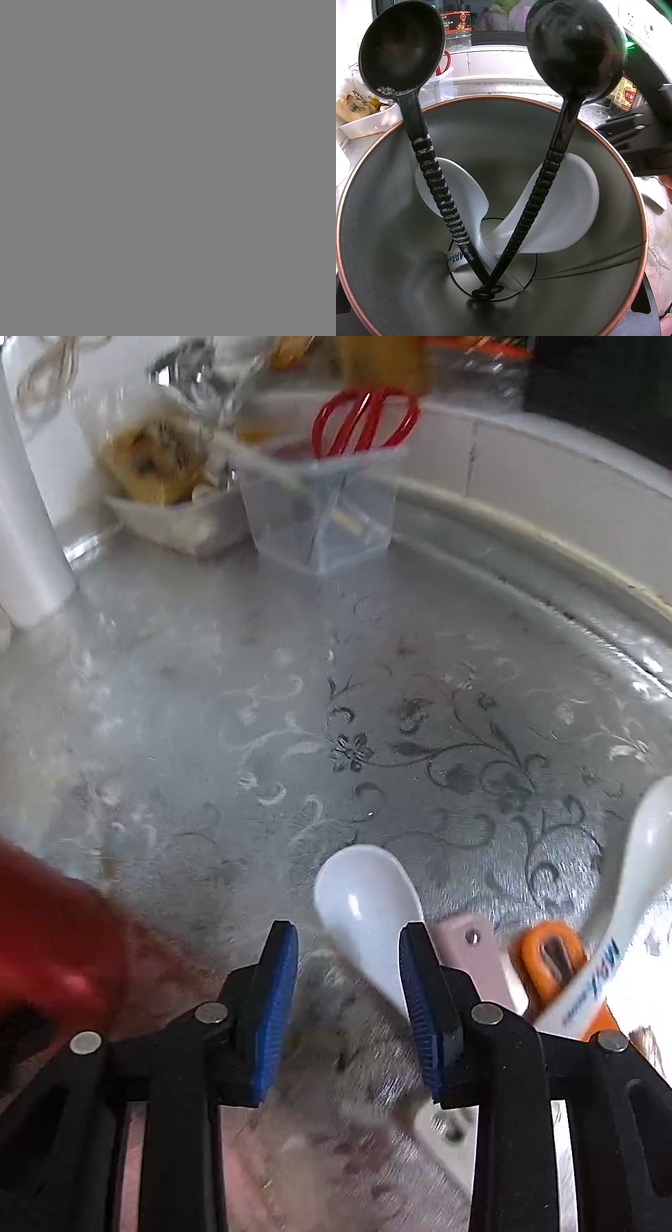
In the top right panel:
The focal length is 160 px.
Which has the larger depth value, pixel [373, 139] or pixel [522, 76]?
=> Pixel [522, 76].
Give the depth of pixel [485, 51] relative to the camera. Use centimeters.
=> 30.0 centimetres.
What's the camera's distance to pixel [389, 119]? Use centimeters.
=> 26.1 centimetres.
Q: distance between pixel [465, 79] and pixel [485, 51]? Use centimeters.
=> 8.9 centimetres.
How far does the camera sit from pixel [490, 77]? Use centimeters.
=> 34.5 centimetres.
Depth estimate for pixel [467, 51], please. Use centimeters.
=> 29.9 centimetres.
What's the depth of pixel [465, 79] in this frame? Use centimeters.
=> 34.1 centimetres.
